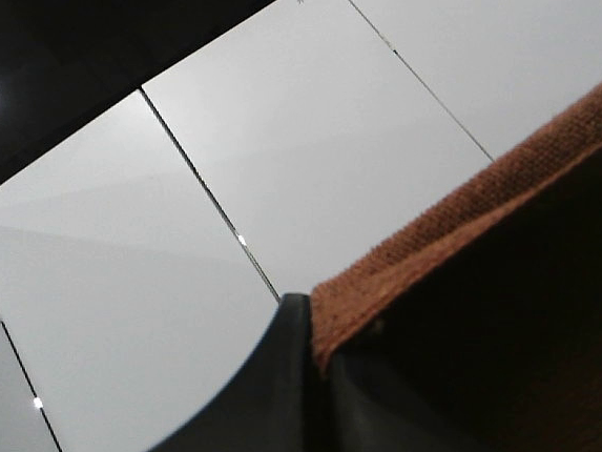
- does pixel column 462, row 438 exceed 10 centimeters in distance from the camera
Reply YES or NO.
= NO
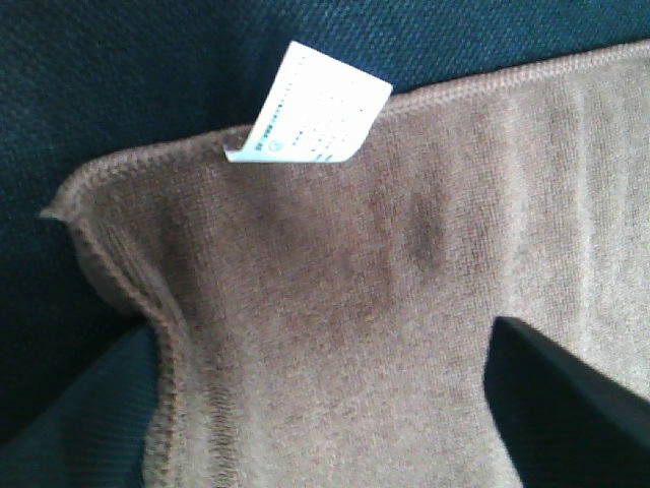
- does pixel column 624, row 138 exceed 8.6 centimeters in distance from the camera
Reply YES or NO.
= YES
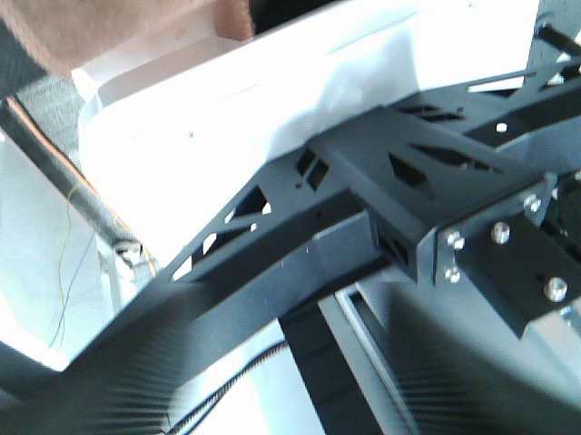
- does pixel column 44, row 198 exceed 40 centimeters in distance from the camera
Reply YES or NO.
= YES
